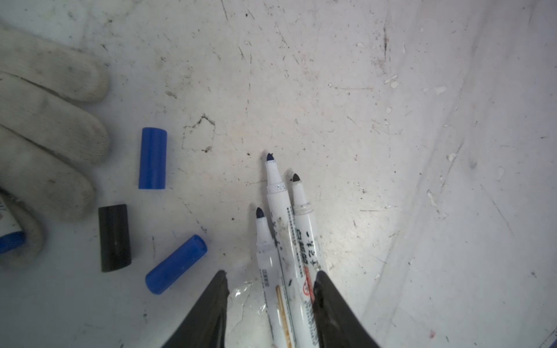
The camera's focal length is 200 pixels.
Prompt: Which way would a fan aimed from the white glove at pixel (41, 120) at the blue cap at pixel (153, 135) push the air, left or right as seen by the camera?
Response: right

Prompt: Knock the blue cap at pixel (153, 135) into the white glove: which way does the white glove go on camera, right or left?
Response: left

